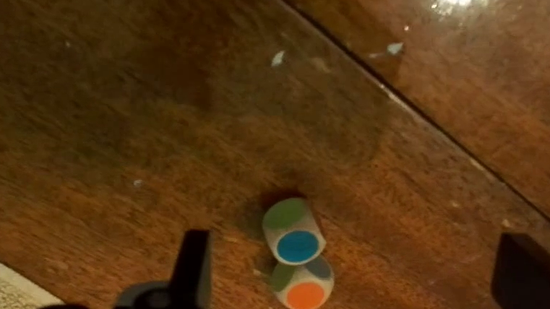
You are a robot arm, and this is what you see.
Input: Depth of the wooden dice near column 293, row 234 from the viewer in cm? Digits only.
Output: 20.1
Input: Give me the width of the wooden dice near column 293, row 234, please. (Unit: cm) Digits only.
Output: 2.0
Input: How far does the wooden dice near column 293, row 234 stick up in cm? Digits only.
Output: 2.0
